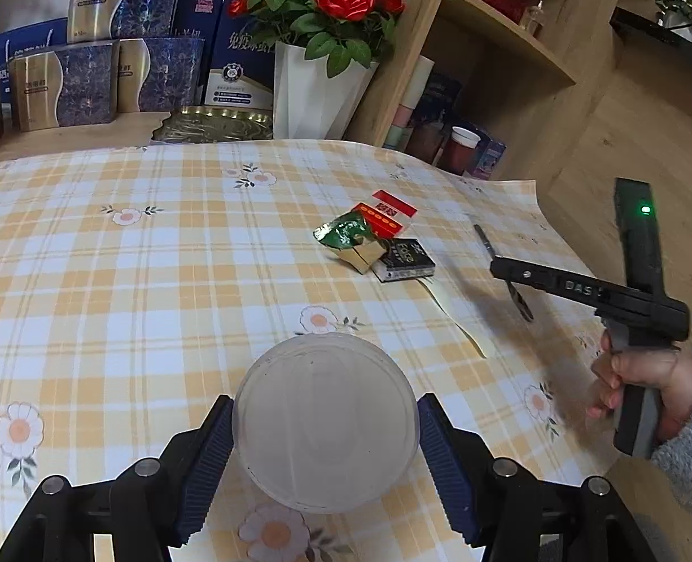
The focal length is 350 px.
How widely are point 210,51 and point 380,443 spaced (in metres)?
0.758

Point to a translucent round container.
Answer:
[325,422]

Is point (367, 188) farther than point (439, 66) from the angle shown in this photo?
No

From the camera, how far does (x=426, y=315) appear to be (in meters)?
0.327

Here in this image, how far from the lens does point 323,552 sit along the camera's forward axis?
0.151 metres

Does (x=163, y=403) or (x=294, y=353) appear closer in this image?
(x=294, y=353)

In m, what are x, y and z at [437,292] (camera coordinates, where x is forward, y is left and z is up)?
(0.354, -0.095, -0.011)

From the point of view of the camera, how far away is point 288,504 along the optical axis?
0.101 metres

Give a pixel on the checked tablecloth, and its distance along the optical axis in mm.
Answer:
[101,284], 228 mm

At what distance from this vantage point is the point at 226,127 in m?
0.583

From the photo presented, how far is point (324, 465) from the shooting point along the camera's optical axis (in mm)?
109

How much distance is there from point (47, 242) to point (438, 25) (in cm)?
96.2

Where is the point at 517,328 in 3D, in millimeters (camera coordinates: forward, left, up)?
(367, -200, -51)

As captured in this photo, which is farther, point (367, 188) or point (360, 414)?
point (367, 188)

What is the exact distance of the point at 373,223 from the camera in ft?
1.225

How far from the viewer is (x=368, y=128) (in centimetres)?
58.2

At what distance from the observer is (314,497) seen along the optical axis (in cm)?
10.3

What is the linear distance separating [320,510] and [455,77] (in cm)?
106.3

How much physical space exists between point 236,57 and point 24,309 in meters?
0.648
